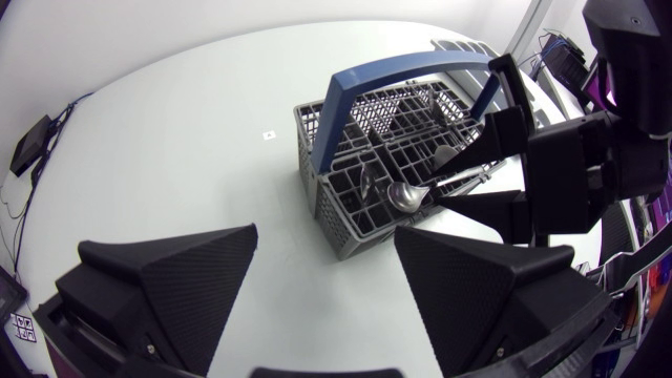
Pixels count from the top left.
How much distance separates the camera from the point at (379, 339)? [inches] Looks like 9.0 inches.
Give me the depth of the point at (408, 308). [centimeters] Roughly 25.0 centimeters.
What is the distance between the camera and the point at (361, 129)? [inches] It's roughly 8.8 inches from the lens.
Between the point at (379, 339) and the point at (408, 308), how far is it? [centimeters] Close to 5.4 centimeters.
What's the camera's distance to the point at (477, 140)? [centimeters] I'd estimate 13.7 centimeters.
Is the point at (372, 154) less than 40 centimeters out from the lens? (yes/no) Yes
